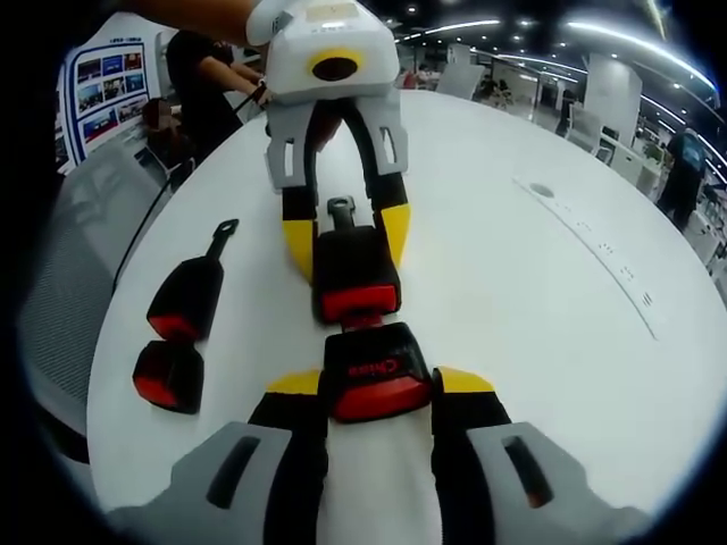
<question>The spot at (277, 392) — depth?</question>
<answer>approx. 0.081 meters</answer>
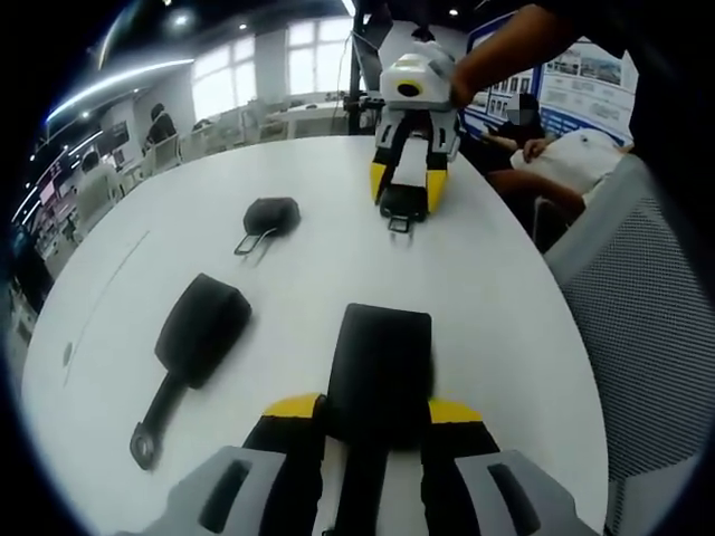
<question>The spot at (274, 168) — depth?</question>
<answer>approx. 0.387 meters</answer>
